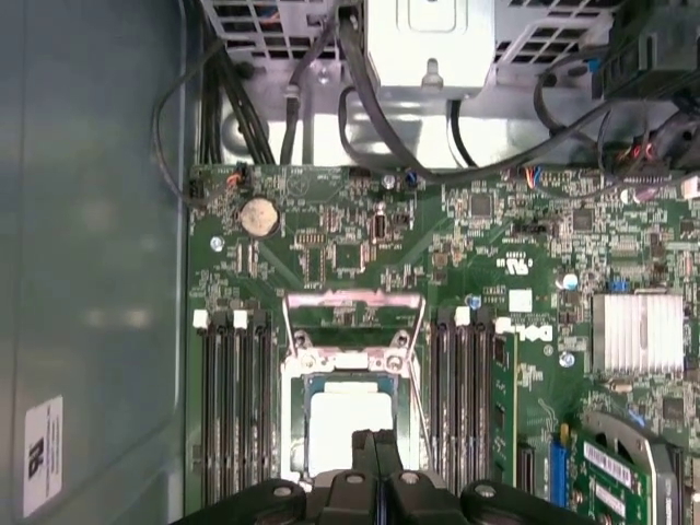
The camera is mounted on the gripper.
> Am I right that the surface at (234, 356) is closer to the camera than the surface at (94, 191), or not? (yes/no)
No
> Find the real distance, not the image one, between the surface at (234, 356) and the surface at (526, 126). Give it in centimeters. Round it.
22 centimeters
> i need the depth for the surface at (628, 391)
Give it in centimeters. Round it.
24 centimeters
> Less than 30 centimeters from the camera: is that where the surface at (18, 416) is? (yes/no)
Yes
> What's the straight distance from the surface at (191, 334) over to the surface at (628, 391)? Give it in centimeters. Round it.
24 centimeters
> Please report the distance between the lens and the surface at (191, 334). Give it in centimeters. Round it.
24 centimeters
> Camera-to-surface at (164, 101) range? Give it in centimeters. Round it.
20 centimeters
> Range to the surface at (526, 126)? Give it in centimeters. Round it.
26 centimeters
